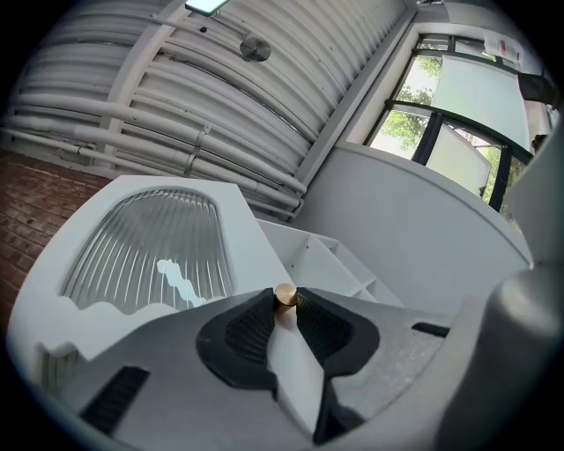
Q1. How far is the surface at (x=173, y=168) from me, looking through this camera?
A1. 70.6 cm

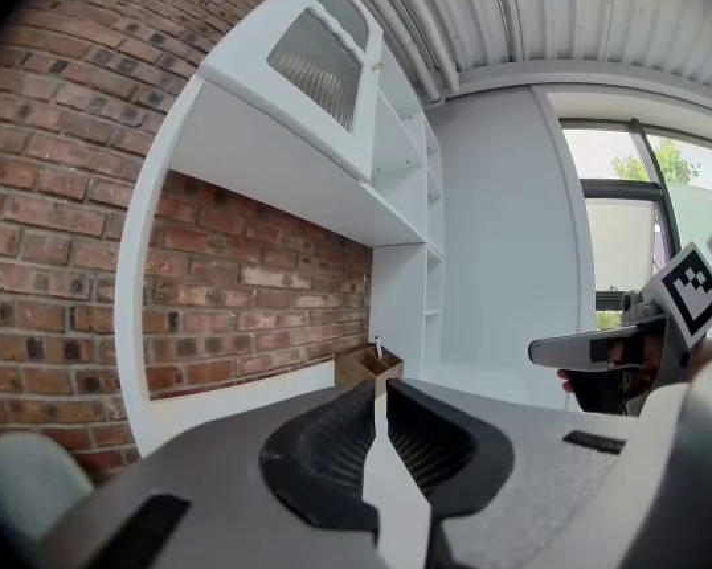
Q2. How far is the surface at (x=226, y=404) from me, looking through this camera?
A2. 37.3 cm

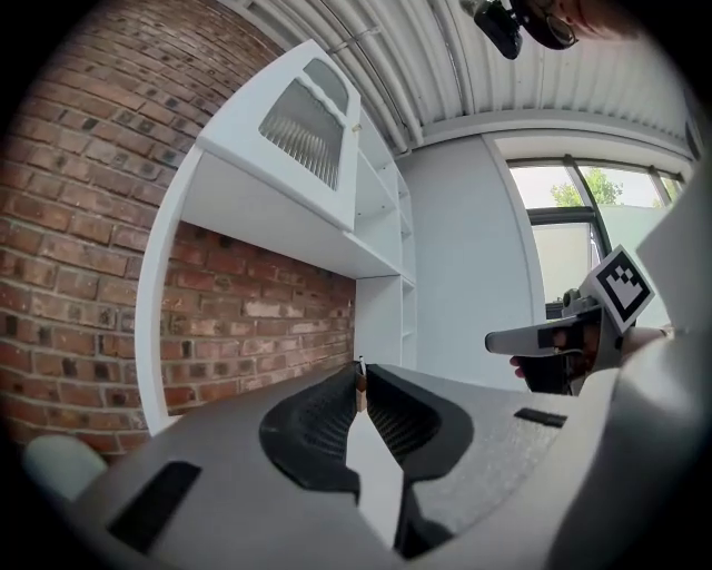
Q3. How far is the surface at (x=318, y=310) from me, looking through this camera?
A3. 69.3 cm

